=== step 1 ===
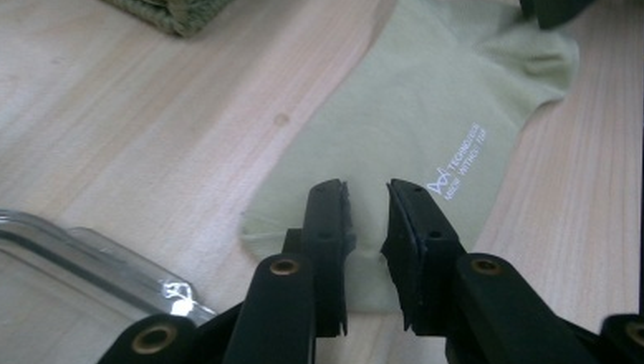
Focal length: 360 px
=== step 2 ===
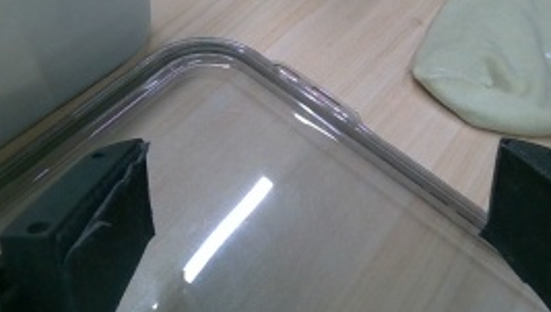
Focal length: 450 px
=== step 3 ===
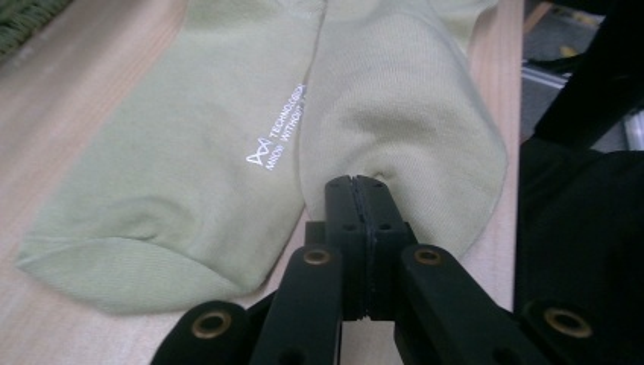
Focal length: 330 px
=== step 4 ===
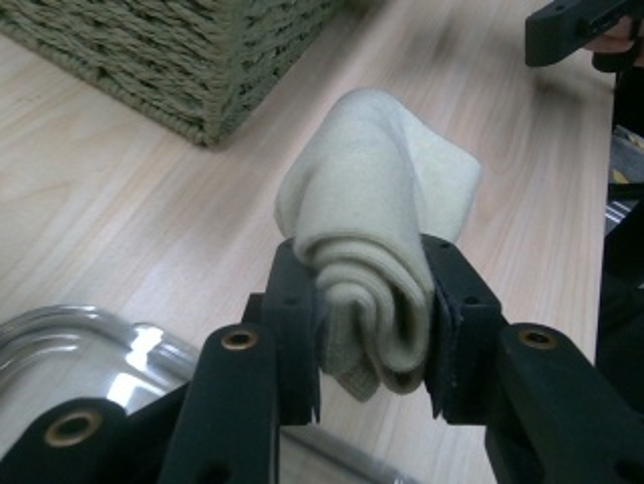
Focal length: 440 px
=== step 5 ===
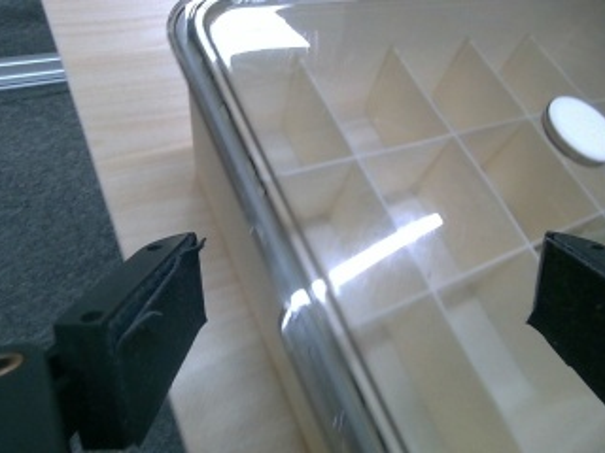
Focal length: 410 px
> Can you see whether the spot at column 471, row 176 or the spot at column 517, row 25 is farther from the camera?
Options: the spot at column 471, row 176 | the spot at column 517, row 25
the spot at column 517, row 25
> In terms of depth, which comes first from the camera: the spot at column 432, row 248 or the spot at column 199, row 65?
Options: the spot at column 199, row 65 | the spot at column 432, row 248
the spot at column 199, row 65
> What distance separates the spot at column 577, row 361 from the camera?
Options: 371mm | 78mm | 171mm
78mm
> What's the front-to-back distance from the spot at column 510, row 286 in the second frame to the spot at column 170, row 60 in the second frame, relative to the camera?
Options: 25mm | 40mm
25mm
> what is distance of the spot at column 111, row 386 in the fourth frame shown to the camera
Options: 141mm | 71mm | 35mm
141mm
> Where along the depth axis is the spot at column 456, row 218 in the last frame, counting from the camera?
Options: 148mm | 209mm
209mm
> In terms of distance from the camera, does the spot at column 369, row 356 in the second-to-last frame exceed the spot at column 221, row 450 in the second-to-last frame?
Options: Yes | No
Yes
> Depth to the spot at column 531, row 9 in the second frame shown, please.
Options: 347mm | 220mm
220mm
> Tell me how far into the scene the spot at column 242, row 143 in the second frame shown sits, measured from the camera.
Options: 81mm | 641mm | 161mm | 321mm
161mm
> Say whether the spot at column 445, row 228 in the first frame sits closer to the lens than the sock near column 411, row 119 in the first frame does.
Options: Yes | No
Yes
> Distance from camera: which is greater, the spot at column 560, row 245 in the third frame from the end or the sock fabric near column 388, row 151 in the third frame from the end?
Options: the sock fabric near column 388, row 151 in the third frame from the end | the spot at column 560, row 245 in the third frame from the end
the spot at column 560, row 245 in the third frame from the end
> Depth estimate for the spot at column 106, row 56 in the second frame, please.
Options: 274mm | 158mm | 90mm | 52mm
158mm
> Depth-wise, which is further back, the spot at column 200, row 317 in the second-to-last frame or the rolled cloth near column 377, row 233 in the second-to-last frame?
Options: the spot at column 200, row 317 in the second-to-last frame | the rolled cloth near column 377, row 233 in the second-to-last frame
the spot at column 200, row 317 in the second-to-last frame
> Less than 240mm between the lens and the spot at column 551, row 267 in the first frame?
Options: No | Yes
Yes
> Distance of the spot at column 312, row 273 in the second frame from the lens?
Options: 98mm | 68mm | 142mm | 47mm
142mm
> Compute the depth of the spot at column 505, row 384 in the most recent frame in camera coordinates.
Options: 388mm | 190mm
190mm
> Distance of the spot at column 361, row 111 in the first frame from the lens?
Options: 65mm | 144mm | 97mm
144mm
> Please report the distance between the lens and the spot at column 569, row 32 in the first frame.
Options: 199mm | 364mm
199mm
